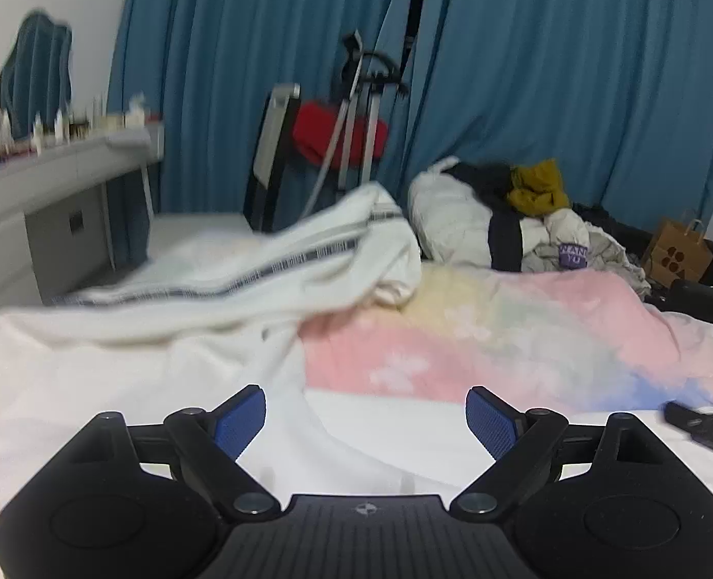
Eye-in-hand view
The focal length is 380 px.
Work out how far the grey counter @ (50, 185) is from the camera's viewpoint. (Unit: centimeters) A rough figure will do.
roughly 95 cm
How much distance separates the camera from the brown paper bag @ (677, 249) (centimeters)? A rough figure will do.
roughly 128 cm
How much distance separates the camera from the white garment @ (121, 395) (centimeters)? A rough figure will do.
roughly 28 cm
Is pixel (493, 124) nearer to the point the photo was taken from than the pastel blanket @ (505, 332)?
no
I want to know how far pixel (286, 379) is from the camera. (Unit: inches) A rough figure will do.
roughly 14 in
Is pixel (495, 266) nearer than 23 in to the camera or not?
no
